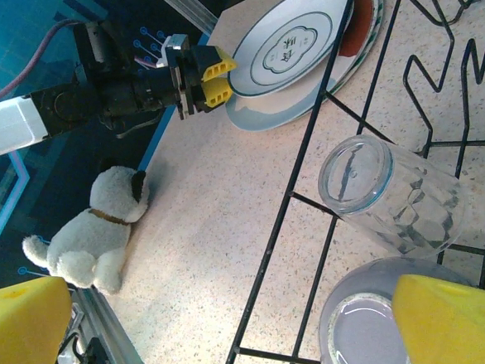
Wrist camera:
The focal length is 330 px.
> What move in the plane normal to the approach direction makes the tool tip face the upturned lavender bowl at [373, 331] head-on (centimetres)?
right 8.0 cm / down 8.4 cm
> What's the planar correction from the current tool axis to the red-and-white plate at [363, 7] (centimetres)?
right 16.7 cm / up 7.9 cm
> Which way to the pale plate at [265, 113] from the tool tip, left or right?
right
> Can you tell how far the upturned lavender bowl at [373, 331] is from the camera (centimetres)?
17.6 cm
